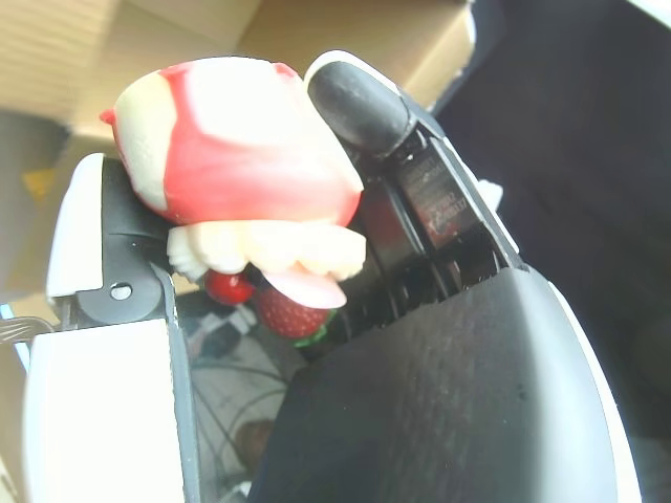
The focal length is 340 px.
**Question:** What's the distance from my viewpoint to the spot at column 641, row 86?
**Answer:** 32.5 centimeters

**Question:** Any idea how far the spot at column 641, row 86 is from the spot at column 641, row 41?
**Answer:** 4.0 centimeters

**Question:** At what distance from the camera does the spot at column 641, row 41 appear?
**Answer:** 30.6 centimeters

**Question:** From where this photo was taken, how far away is the spot at column 652, row 43?
**Answer:** 29.9 centimeters

